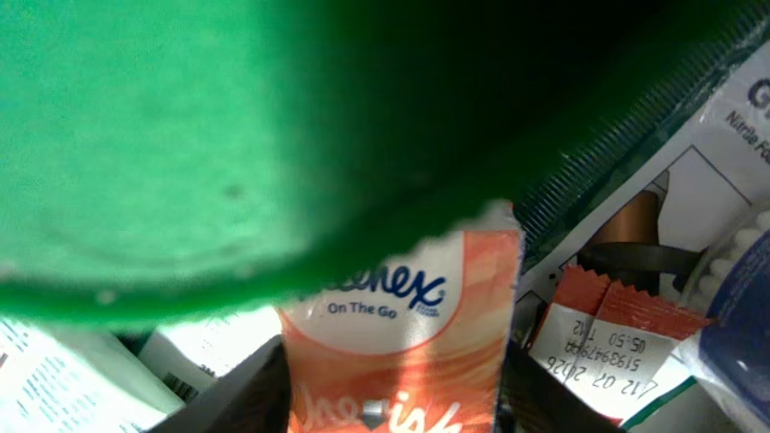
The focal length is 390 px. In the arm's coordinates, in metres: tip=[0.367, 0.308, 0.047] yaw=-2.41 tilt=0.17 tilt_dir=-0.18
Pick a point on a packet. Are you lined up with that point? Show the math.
Packet: pixel (397, 338)
Spot straight below the gripper: (383, 354)
Offset right in the image: about 0.004 m
Offset up in the image: about 0.017 m
Image right, in the arm's axes = (cos(yaw), sin(yaw)) = (cos(-2.41), sin(-2.41)) = (-0.744, -0.668)
Image up, in the arm's axes = (-sin(yaw), cos(yaw)) = (0.668, -0.744)
Move = offset right * image right + offset up * image up = 0.004 * (-0.744, -0.668) + 0.017 * (0.668, -0.744) = (0.008, -0.015) m
New position = tip + move = (0.367, 0.308) + (0.008, -0.015) = (0.375, 0.293) m
Distance to move = sqrt(0.008^2 + (-0.015)^2) = 0.017 m
Lined up (within 0.02 m)? 0.017 < 0.02, so yes
